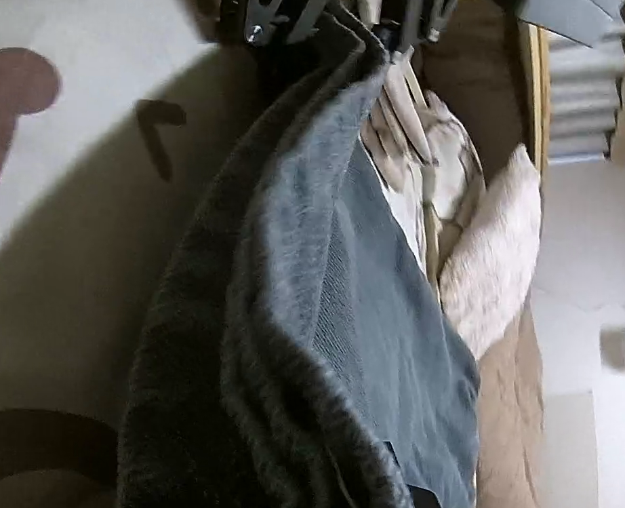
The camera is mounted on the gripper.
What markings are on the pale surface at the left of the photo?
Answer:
Dark, bold shapes
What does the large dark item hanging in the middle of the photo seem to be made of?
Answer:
Soft, fuzzy fabric
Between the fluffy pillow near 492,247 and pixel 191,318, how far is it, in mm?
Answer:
695
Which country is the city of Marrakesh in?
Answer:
Morocco
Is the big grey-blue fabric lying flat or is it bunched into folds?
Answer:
It is bunched into folds along its fuzzy edge.
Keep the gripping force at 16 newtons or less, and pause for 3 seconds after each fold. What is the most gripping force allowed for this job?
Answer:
The gripping force should be no more than 16 newtons.
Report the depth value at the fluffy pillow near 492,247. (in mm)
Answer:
696
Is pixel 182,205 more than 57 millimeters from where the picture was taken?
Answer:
yes
